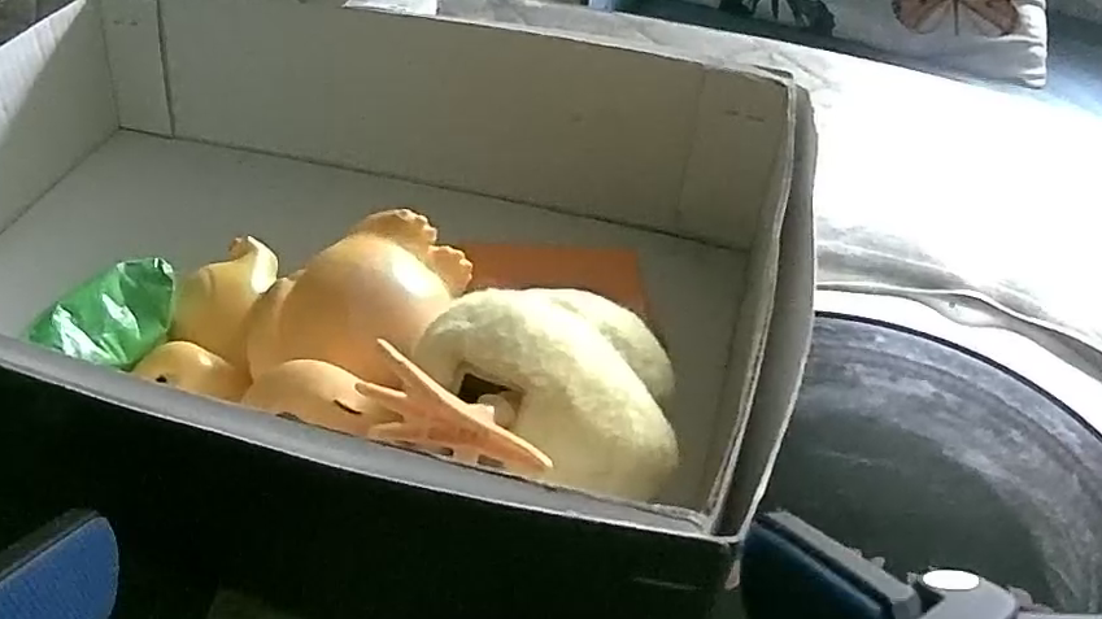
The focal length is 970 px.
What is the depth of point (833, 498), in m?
0.256
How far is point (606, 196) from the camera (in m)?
0.348
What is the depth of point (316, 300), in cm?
24.3
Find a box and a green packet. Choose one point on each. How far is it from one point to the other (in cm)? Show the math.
Box: pixel (179, 122), depth ≈ 40.2 cm
Green packet: pixel (107, 321), depth ≈ 24.3 cm
Difference across the image ≈ 8.2 cm
Depth difference = 40.2 − 24.3 = 15.9 cm
Distance = √(difference across the image² + depth difference²) = √(8.2² + 15.9²) = 17.9 cm
